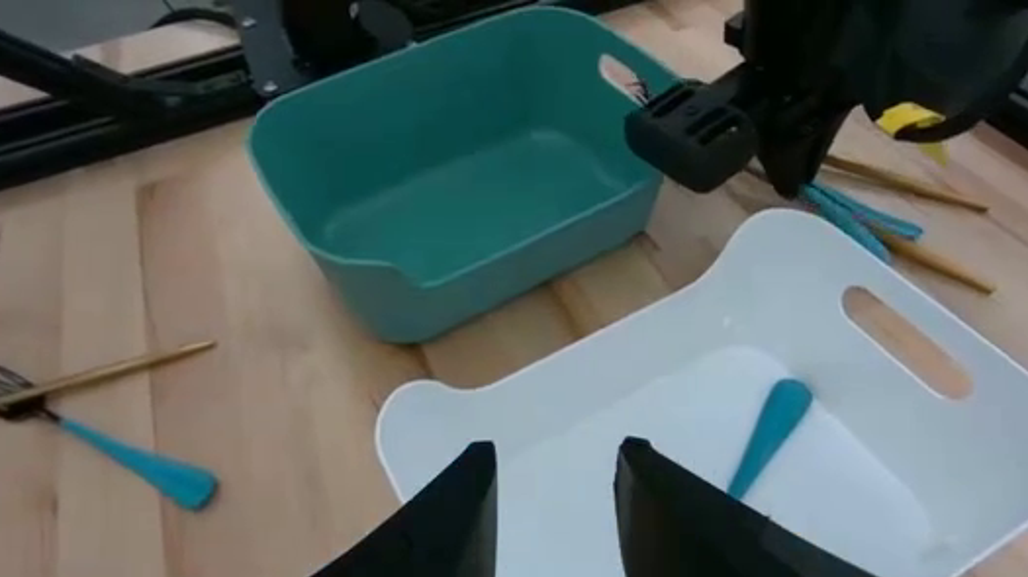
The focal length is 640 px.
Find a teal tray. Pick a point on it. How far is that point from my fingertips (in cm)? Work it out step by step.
Where the fingertips would meet: at (566, 464), depth ≈ 10.9 cm
Teal tray: at (470, 165), depth ≈ 40.9 cm
Forward = object depth - fingertip depth = 40.9 - 10.9 = 30.0 cm
Right of the fingertips ≈ -3.2 cm
Down from the fingertips ≈ -14.2 cm
Total distance = √(forward² + right² + down²) = √(30.0² + (-3.2)² + (-14.2)²) = 33.3 cm
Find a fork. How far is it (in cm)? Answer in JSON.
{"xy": [18, 382], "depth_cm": 33.4}
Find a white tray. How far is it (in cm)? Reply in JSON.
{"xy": [899, 419], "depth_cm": 26.1}
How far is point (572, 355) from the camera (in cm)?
25.6
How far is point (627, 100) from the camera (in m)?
0.349
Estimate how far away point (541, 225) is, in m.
0.373
